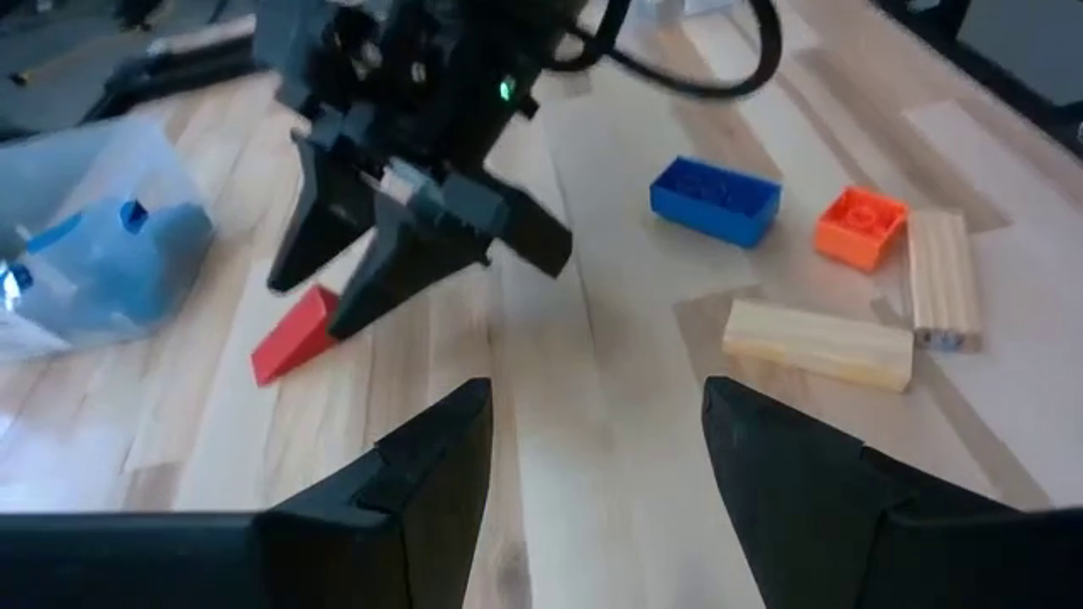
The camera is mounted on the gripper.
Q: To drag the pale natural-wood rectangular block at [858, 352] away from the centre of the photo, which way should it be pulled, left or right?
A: Right.
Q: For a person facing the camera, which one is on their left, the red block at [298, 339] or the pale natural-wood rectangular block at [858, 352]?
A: The pale natural-wood rectangular block.
